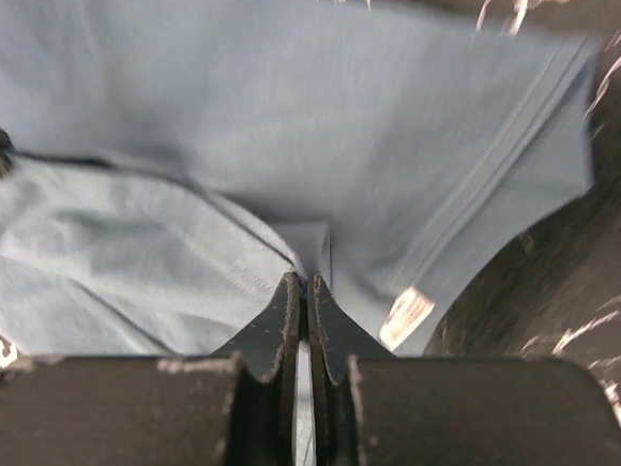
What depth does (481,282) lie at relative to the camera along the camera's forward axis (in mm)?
184

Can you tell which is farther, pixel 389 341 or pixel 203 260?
pixel 389 341

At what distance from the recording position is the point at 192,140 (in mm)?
205

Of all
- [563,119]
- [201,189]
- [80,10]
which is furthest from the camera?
[80,10]

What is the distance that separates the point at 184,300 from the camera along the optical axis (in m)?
0.181

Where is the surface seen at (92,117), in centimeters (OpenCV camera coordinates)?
(-11.6, -6.1, 22.0)

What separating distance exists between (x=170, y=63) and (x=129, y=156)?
5.0cm

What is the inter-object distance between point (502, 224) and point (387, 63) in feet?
0.275

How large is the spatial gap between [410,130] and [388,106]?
14 mm

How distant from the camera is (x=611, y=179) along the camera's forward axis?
16.2cm

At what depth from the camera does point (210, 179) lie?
0.656ft

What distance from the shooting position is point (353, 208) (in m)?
0.191

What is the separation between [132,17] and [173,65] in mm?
34

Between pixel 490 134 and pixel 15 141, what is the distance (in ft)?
0.827

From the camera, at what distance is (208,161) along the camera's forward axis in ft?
0.660

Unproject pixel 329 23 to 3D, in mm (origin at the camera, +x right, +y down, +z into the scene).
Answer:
(8, -91, 180)

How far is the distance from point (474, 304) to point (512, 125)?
0.078 metres

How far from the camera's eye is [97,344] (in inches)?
8.84

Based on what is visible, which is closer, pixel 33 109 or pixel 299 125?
pixel 299 125

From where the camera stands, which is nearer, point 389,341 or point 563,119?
point 563,119

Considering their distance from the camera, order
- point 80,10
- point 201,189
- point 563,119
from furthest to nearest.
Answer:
point 80,10 > point 201,189 > point 563,119

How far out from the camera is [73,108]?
0.222 meters

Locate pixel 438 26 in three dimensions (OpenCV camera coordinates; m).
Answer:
(0.052, -0.084, 0.169)
